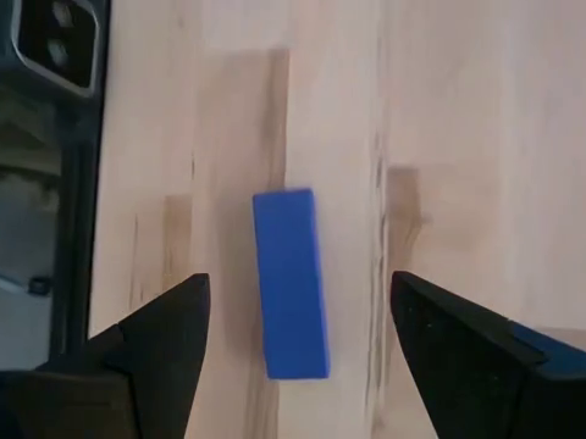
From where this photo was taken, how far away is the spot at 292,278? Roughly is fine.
17 centimetres
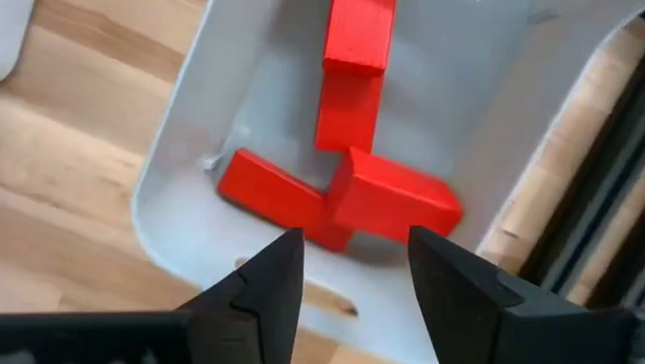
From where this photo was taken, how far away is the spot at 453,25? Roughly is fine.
18 centimetres
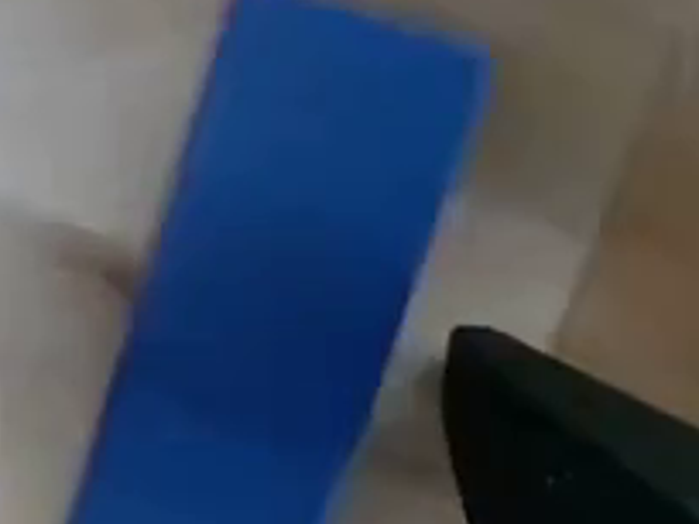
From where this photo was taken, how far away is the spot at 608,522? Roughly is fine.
8 centimetres
